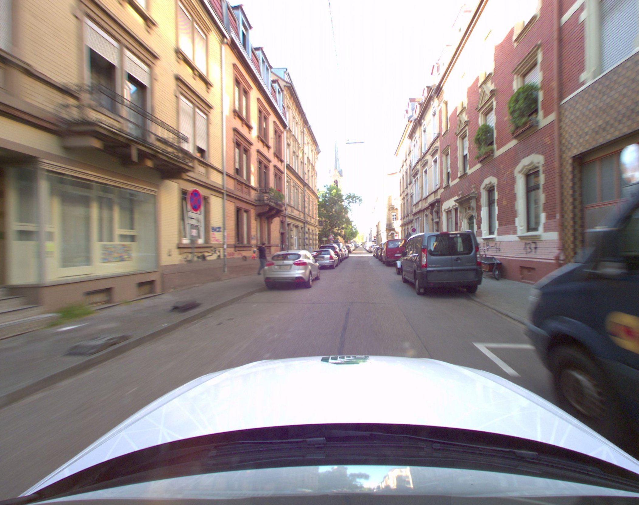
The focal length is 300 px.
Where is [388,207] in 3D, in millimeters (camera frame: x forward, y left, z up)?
(57596, -13852, 8905)

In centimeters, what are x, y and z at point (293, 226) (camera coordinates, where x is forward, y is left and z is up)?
(2889, 237, 252)

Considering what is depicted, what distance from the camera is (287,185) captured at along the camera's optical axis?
26.3 meters

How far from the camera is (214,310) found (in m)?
7.85

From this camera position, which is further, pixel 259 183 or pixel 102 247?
pixel 259 183

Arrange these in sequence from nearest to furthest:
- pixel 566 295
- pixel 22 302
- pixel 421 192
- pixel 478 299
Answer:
pixel 566 295, pixel 22 302, pixel 478 299, pixel 421 192

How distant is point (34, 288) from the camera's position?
6.30m

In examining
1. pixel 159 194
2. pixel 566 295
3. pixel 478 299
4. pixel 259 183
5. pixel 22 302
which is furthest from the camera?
pixel 259 183

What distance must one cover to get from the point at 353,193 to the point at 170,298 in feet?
157

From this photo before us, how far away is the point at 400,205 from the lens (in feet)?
132

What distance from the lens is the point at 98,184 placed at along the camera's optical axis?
24.8 feet

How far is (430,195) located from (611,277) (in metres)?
22.9

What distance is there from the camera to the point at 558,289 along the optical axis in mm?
2435

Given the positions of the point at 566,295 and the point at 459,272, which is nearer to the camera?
the point at 566,295

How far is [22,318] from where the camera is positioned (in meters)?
5.93

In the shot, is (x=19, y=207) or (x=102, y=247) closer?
(x=19, y=207)

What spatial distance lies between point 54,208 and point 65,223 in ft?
1.63

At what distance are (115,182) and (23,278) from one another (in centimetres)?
283

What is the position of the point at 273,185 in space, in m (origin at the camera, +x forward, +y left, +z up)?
(21.61, 3.25, 4.85)

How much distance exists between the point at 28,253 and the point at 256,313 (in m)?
4.83

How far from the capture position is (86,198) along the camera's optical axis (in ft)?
26.7

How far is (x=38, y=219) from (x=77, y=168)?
131 cm

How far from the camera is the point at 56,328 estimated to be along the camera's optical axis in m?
6.07
